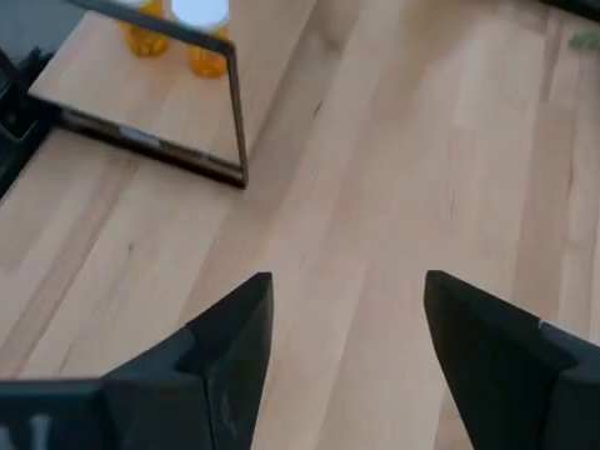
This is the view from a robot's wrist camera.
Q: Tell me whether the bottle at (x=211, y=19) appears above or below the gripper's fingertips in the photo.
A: above
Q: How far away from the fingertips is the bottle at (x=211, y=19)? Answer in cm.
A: about 29.4 cm
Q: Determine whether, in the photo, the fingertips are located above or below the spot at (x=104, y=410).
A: above
